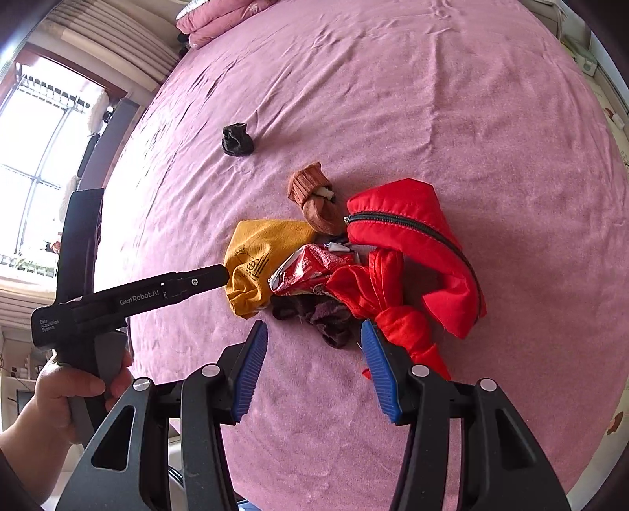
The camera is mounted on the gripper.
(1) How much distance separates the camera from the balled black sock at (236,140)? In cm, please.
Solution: About 33.4cm
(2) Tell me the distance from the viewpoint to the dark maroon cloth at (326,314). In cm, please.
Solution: About 21.7cm
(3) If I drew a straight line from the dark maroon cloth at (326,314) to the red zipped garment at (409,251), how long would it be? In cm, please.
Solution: About 10.4cm
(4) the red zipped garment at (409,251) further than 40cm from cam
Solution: No
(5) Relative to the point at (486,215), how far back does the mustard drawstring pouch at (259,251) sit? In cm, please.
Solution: About 7.6cm
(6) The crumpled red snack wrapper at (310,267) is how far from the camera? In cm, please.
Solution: About 23.4cm
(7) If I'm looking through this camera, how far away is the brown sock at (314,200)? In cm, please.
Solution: About 25.2cm
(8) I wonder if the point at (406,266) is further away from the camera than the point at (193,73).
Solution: No
